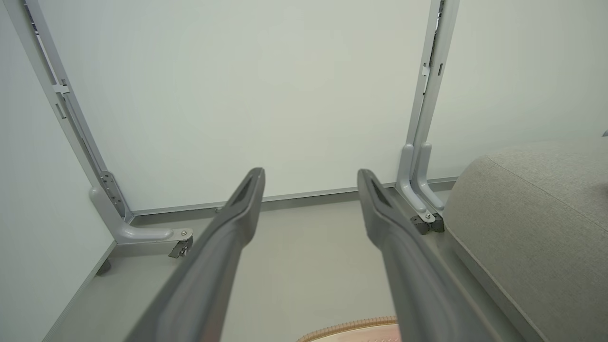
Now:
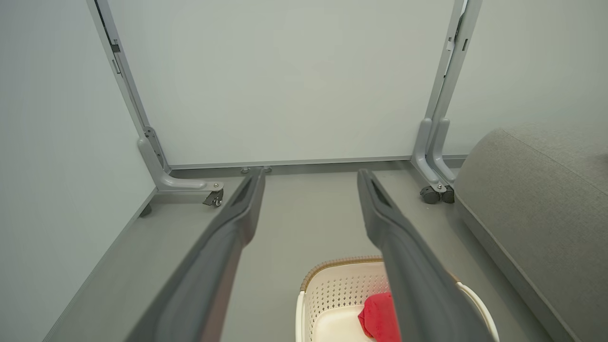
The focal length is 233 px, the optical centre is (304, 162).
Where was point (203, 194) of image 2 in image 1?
[169, 244]
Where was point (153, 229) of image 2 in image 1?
[112, 290]
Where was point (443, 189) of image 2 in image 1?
[432, 218]
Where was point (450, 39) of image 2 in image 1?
[425, 64]
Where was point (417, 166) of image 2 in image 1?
[402, 194]
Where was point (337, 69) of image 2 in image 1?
[310, 100]
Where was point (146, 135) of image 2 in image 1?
[103, 181]
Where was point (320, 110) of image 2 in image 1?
[296, 142]
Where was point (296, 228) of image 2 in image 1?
[277, 276]
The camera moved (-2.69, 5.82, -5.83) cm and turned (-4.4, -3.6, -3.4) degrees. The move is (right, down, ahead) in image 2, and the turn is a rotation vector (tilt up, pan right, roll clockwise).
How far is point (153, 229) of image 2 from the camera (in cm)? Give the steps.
Same point in image 1: (112, 290)
Lens distortion: too large to triangulate
Depth: about 72.0 cm
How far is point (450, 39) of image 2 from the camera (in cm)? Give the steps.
Same point in image 1: (425, 64)
Lens distortion: small
Without the rotation = (425, 64) rotated by (4.4, 3.6, 3.4) degrees = (456, 46)
Shift in y = 46 - 39 = 7 px, too small to triangulate
Depth: about 70.2 cm
